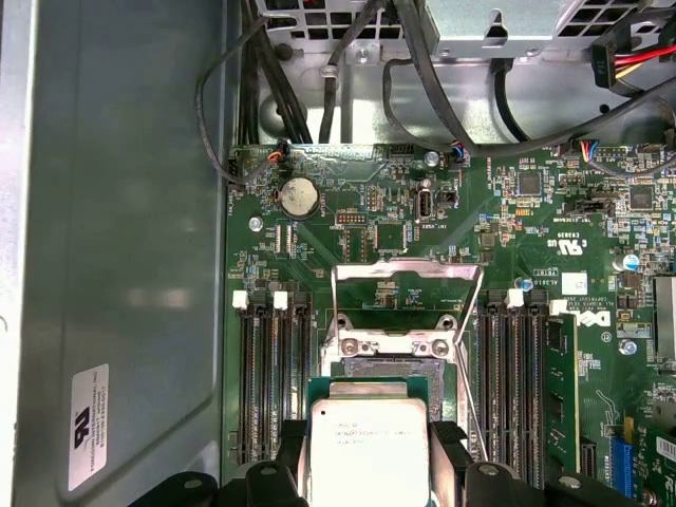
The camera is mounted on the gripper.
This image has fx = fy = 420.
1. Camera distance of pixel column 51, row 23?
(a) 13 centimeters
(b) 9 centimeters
b
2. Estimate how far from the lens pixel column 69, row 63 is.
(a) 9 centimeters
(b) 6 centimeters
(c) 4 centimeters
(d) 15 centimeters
a
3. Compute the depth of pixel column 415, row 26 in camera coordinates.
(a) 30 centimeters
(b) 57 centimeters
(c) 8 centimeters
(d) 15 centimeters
d
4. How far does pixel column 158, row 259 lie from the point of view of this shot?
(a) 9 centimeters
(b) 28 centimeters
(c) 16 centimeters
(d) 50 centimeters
c
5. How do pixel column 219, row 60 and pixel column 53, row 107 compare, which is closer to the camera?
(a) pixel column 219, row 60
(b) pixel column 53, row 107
b
